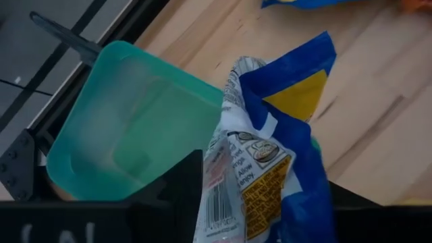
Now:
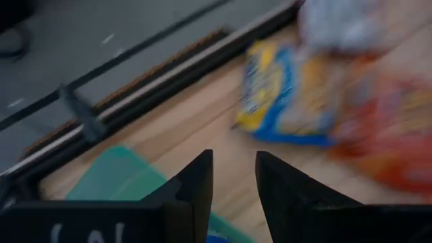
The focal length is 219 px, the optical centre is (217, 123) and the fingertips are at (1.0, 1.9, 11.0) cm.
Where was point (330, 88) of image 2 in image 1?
out of view
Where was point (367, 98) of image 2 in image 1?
out of view
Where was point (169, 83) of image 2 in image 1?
out of view
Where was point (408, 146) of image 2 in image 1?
out of view
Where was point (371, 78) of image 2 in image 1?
out of view
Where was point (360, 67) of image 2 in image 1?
out of view
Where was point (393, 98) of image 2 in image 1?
out of view
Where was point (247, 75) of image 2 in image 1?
out of view
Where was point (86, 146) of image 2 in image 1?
[89, 72]
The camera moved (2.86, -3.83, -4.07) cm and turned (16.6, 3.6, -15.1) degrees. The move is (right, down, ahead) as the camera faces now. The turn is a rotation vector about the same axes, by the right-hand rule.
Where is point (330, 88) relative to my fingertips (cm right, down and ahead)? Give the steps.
Same point in image 1: out of view, so can't triangulate
Estimated depth ≈ 27.3 cm
Right of the camera = (x - centre x) · depth / focal length = (330 - 217) · 27.3 / 219 = 14.1 cm
Down from the camera = (y - centre y) · depth / focal length = (88 - 123) · 27.3 / 219 = -4.4 cm
From the fingertips = (right, down, depth) - fingertips = (14.1, -4.4, 27.3) - (1.0, 1.9, 11.0) = (13.1, -6.3, 16.3) cm
Between the fingers? no
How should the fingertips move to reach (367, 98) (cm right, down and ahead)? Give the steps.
Same point in image 1: out of view, so can't triangulate
Estimated depth ≈ 24.8 cm
Right of the camera = (x - centre x) · depth / focal length = (367 - 217) · 24.8 / 219 = 17.0 cm
Down from the camera = (y - centre y) · depth / focal length = (98 - 123) · 24.8 / 219 = -2.8 cm
From the fingertips = (right, down, depth) - fingertips = (17.0, -2.8, 24.8) - (1.0, 1.9, 11.0) = (16.0, -4.7, 13.8) cm
Between the fingers? no
